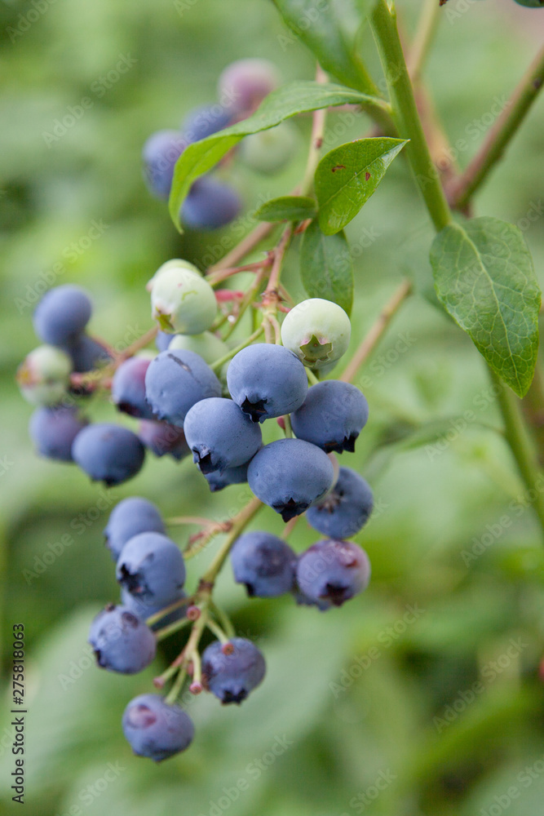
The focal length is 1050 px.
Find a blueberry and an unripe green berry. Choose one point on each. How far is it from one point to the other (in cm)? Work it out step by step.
Blueberry: at (290, 476), depth ≈ 15.9 cm
Unripe green berry: at (316, 332), depth ≈ 16.1 cm
Difference across the image ≈ 2.2 cm
Depth difference = 16.1 − 15.9 = 0.2 cm
Total distance = √(difference across the image² + depth difference²) = √(2.2² + 0.2²) = 2.2 cm
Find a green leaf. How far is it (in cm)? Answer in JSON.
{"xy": [255, 124], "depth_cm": 17.1}
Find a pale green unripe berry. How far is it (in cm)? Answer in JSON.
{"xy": [182, 299], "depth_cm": 17.6}
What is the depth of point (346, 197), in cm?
17.0
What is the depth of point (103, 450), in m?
0.21
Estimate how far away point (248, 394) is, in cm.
15.7
